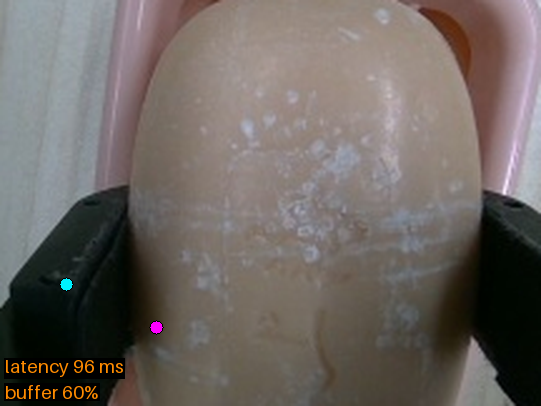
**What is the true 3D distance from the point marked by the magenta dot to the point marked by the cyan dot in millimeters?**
18

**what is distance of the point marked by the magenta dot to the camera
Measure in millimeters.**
80

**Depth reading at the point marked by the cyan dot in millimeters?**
66

